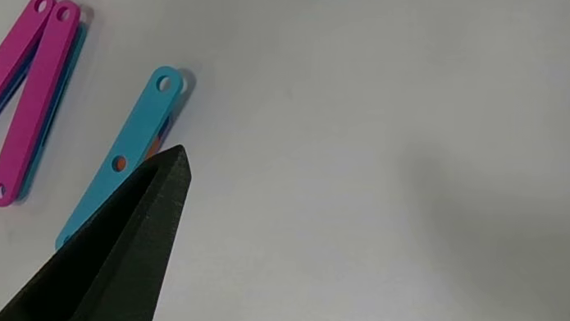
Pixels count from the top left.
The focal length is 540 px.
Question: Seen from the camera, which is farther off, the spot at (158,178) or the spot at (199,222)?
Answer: the spot at (199,222)

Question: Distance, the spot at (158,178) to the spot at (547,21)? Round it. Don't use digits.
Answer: twenty-one centimetres

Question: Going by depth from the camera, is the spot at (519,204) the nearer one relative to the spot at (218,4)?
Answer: yes

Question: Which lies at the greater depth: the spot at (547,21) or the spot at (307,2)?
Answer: the spot at (307,2)

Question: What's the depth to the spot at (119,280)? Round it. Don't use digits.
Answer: nine centimetres

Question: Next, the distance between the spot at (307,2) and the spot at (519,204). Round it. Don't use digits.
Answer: fifteen centimetres

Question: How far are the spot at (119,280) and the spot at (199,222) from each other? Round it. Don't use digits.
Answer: twenty centimetres

